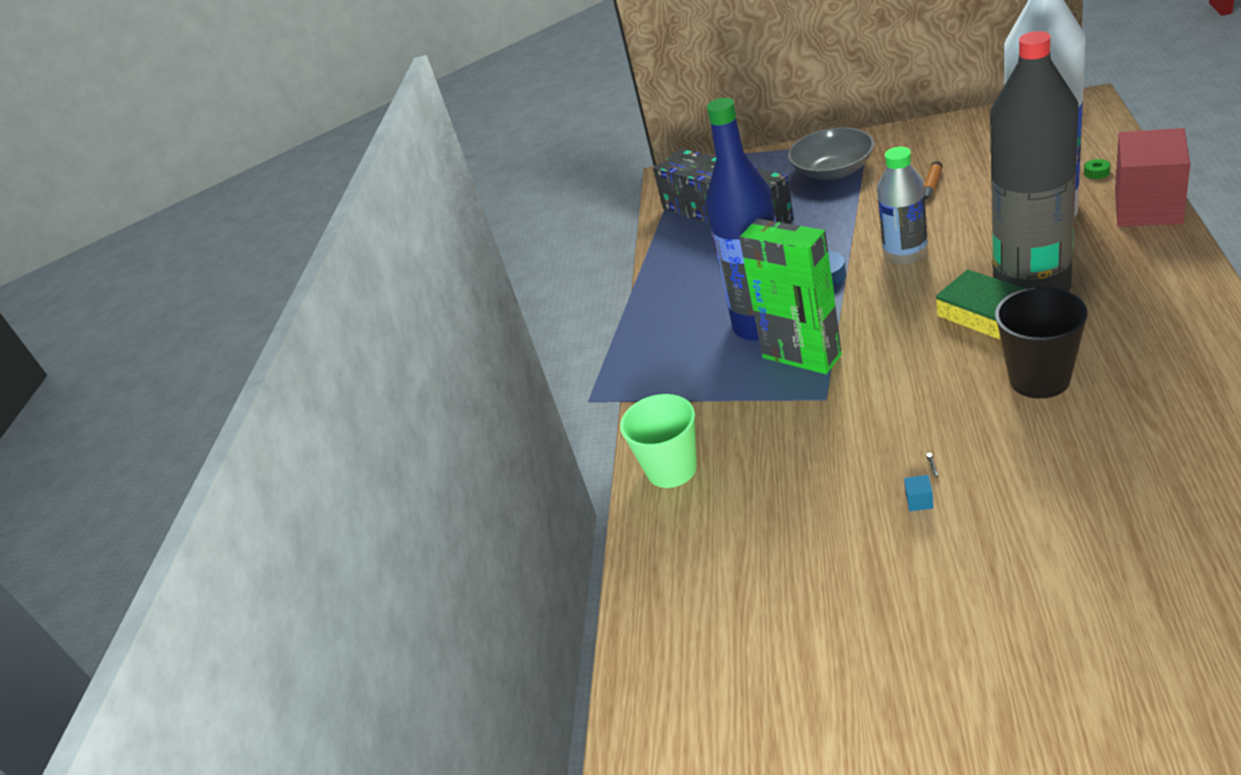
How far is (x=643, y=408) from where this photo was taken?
115.6cm

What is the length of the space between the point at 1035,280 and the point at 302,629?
2.911 ft

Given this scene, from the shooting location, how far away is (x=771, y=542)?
105.7 centimetres

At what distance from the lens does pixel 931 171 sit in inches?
58.04

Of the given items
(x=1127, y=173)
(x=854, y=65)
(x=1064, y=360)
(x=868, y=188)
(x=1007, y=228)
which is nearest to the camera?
(x=1064, y=360)

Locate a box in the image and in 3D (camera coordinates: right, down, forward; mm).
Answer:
(792, 294), at (192, -104, 1173)

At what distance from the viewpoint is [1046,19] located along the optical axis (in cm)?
118.6

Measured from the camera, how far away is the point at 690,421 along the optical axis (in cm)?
110.8

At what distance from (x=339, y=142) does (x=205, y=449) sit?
1.790m

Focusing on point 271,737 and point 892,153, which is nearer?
point 271,737

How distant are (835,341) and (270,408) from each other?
24.67 inches

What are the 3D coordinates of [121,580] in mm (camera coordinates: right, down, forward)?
(-1184, 459, 2499)

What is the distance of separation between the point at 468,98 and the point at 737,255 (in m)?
3.257

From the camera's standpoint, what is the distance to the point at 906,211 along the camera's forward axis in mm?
1303

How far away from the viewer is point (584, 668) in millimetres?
1991

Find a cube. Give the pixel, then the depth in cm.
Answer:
(918, 493), 102.9 cm

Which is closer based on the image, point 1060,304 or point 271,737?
point 271,737

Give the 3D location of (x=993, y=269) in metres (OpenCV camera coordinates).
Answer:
(0.444, -0.140, 1.253)

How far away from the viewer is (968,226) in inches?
54.49
